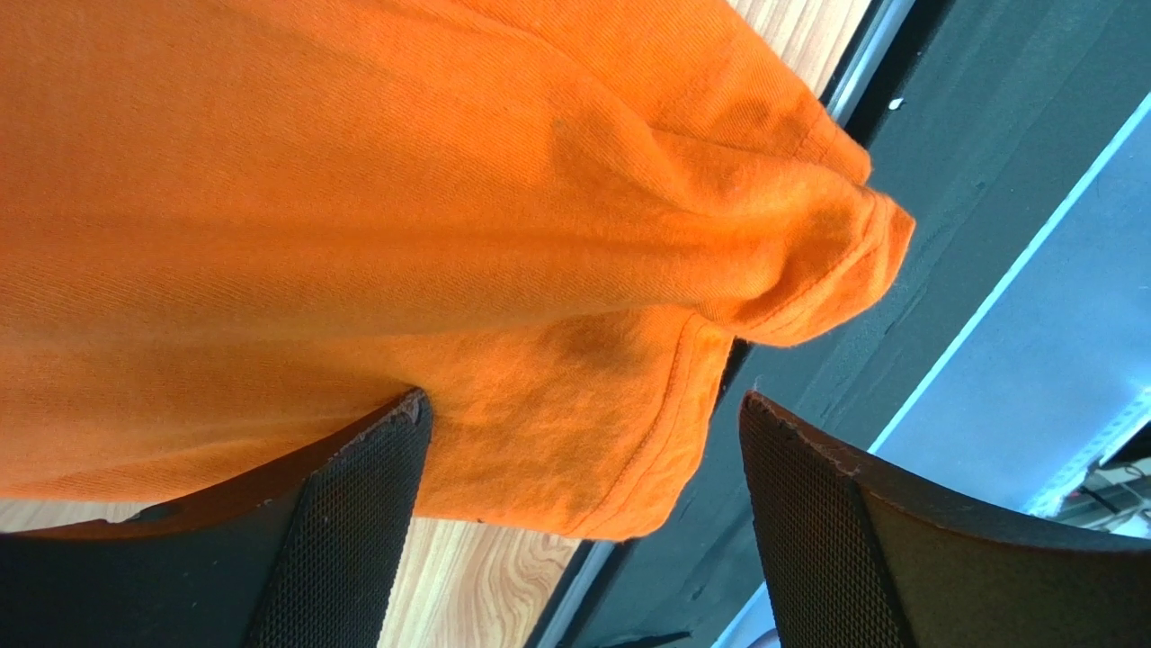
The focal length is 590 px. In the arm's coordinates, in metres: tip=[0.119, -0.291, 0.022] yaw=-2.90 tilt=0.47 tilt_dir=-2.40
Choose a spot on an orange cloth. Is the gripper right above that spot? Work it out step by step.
Orange cloth: at (357, 199)
Spot straight below the gripper: (559, 369)
Error right in the picture ≈ -0.040 m
Error up in the picture ≈ 0.057 m
Picture right, in the arm's axes = (cos(yaw), sin(yaw)) = (cos(-2.90), sin(-2.90)) = (-0.971, -0.239)
Picture up, in the arm's axes = (-sin(yaw), cos(yaw)) = (0.239, -0.971)
Move = error right · picture right + error up · picture up = -0.040 · (-0.971, -0.239) + 0.057 · (0.239, -0.971) = (0.052, -0.046) m
New position = tip + move = (0.119, -0.291) + (0.052, -0.046) = (0.171, -0.337) m
Distance to move = √(0.052² + (-0.046)²) = 0.069 m
Lined up (within 0.02 m)? 0.069 ≥ 0.02, so no
